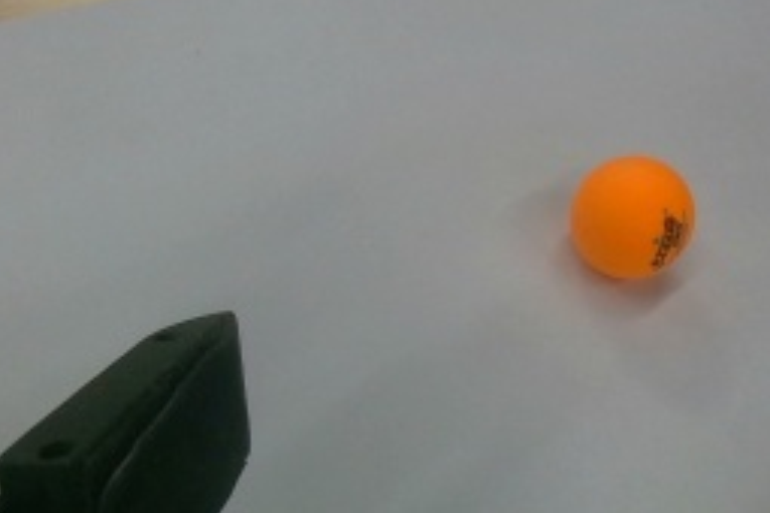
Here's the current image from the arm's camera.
Please check if the ball's width goes beyond 2 centimetres.
=> Yes.
Looking at this photo, what's the depth of the ball?
=> 19.9 centimetres.
